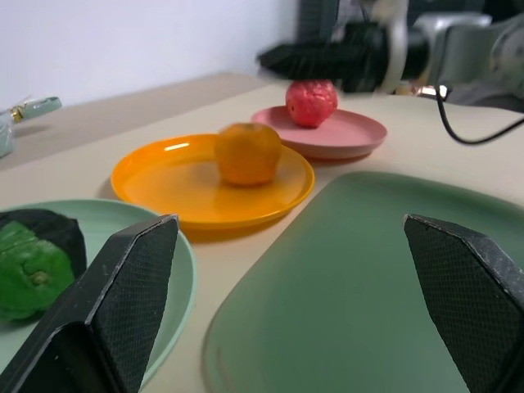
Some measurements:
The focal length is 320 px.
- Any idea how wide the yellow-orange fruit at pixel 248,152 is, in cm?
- Approximately 6.5 centimetres
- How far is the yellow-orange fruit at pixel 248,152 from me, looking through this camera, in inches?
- Approximately 12.1 inches
